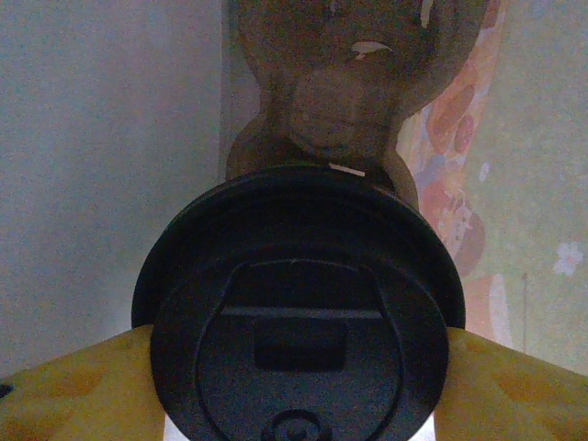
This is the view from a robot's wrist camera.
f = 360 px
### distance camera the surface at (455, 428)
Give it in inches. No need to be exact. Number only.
3

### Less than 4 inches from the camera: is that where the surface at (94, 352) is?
yes

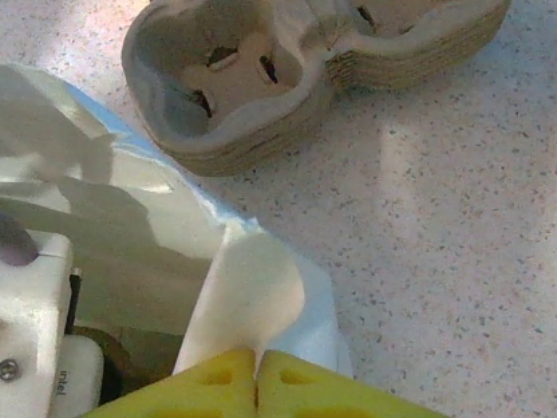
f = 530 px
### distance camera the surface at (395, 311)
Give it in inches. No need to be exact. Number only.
12

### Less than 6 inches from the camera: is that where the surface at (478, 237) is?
no

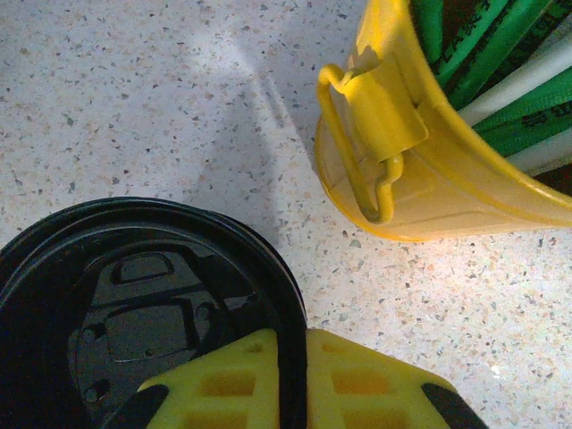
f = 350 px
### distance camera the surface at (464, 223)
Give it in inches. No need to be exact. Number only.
4

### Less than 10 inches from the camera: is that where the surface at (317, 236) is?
yes

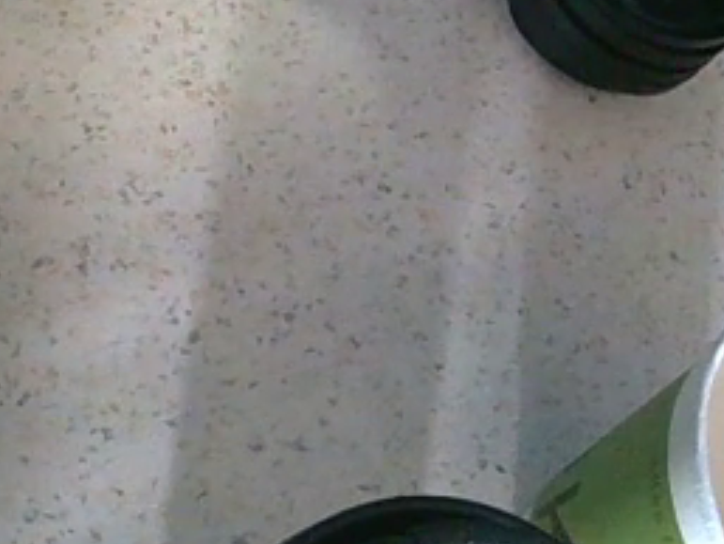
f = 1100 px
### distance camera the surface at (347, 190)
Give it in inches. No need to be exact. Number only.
14

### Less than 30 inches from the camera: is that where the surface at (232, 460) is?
yes

